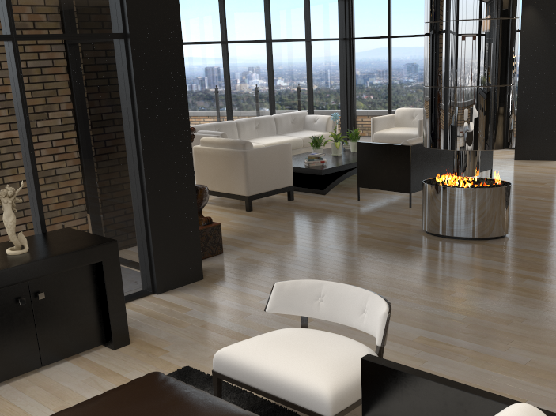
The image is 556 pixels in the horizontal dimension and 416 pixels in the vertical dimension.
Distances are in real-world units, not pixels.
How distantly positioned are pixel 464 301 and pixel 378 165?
142 inches

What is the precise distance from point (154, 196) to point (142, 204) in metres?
0.11

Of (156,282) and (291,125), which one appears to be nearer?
(156,282)

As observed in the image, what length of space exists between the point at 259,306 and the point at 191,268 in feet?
2.93

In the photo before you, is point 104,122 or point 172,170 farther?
point 172,170

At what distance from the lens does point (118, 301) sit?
4646mm

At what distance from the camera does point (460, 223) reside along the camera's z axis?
6.83 metres

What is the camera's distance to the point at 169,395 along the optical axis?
297cm

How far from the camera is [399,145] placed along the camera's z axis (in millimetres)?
8320

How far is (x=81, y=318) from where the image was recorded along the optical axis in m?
4.56

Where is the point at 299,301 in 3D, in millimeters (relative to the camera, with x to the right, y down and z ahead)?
(116, 509, 3778)

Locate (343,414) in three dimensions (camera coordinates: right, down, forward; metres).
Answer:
(0.30, 0.94, 3.10)

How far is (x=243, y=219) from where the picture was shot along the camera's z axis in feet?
26.9

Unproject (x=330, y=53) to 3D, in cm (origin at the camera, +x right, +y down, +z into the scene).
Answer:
(98, -284, 1309)

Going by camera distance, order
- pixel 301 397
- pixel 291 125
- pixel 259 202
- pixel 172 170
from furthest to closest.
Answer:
pixel 291 125 > pixel 259 202 > pixel 172 170 > pixel 301 397

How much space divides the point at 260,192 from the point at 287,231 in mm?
1262

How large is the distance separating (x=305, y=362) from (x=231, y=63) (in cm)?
871

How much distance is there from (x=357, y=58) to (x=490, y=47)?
7102 millimetres

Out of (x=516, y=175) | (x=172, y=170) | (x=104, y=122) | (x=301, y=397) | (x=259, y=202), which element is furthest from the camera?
(x=516, y=175)

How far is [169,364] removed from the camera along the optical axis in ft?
14.4

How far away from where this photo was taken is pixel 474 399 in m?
2.29

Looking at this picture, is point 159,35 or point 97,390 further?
point 159,35

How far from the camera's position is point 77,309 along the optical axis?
14.9ft
